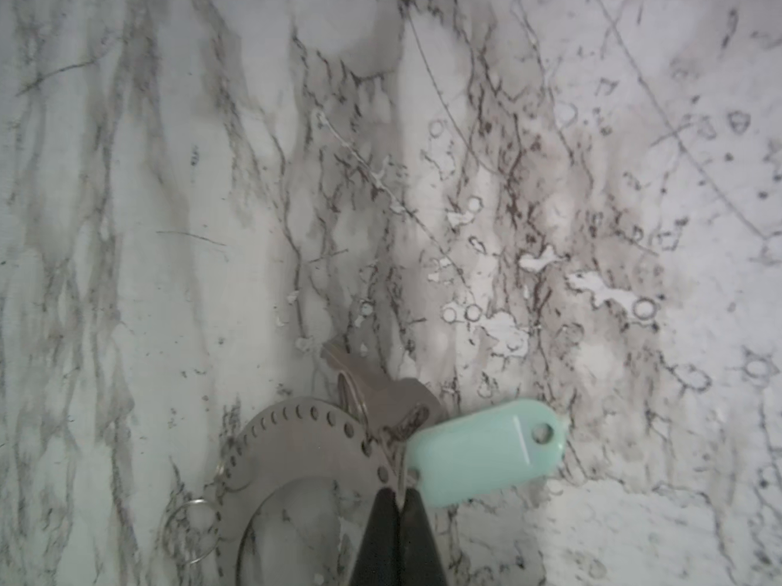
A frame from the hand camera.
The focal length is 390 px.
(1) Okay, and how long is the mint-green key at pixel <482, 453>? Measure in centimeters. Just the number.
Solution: 4.7
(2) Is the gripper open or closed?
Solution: It looks closed.
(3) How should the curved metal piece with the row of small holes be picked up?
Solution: Grip it gently by its flat band and lift slowly, since it may be linked to other items by a ring.
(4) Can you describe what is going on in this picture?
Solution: A camera looks down on a white and grey marble-patterned surface with brownish veins. Near the bottom are a mint-green plastic tag, a metal key and a curved metal piece with small holes along its edge. The dark tips of a gripper reach in from the bottom edge.
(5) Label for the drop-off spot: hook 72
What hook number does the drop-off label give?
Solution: The label gives hook number 72.
